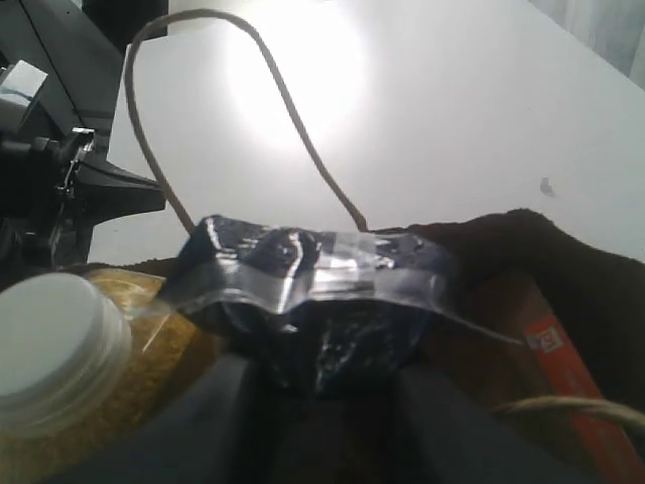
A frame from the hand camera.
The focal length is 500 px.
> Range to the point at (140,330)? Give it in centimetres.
14.5
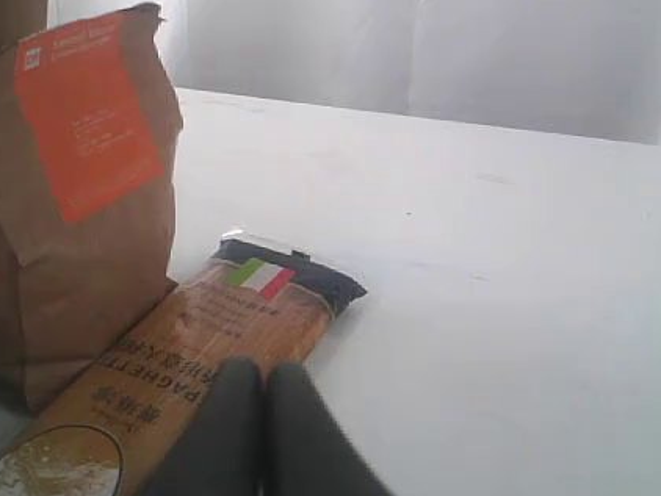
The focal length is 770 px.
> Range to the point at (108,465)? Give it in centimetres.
29.8
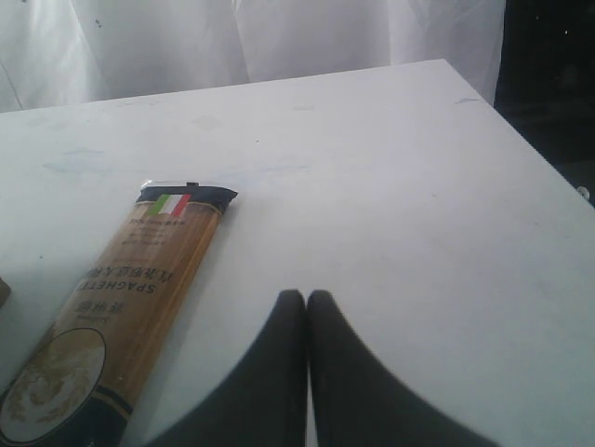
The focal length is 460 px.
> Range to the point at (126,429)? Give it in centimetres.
27.6
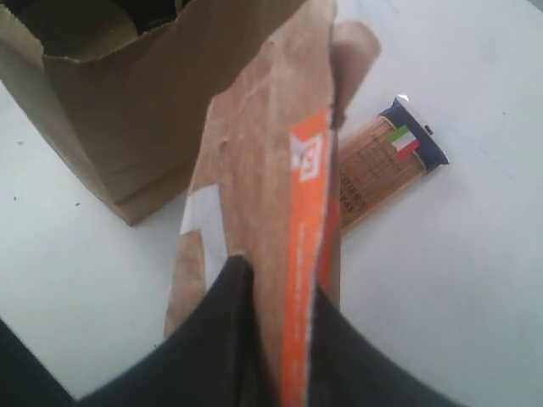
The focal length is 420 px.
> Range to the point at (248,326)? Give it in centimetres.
8.3
